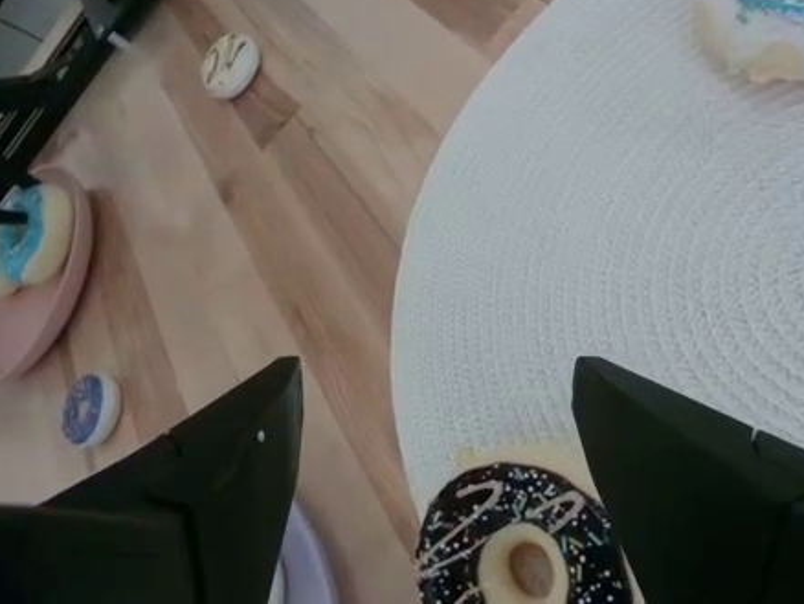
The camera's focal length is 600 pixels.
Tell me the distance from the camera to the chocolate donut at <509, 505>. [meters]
about 0.201 m
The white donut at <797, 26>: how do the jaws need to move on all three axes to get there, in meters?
right by 0.124 m / up by 0.066 m / forward by 0.115 m
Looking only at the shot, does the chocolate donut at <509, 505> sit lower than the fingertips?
yes
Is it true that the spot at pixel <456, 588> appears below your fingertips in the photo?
yes
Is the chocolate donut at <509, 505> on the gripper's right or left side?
right
